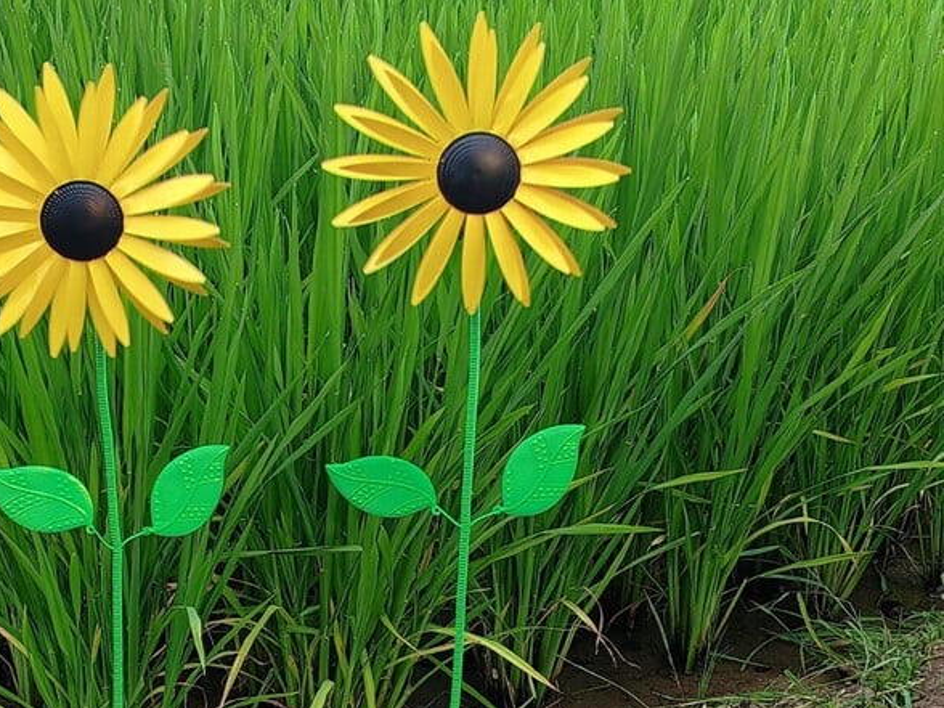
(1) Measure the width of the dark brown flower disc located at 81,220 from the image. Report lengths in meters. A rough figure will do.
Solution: 0.07m.
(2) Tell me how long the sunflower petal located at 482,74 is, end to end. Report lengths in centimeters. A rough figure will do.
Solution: 10cm.
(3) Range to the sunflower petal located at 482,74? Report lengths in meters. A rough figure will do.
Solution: 1.60m.
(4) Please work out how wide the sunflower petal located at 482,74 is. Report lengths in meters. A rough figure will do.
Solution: 0.02m.
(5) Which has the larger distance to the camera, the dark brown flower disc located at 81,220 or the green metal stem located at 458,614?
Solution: The green metal stem.
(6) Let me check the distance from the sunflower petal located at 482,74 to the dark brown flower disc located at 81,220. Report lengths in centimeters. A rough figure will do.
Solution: 35cm.
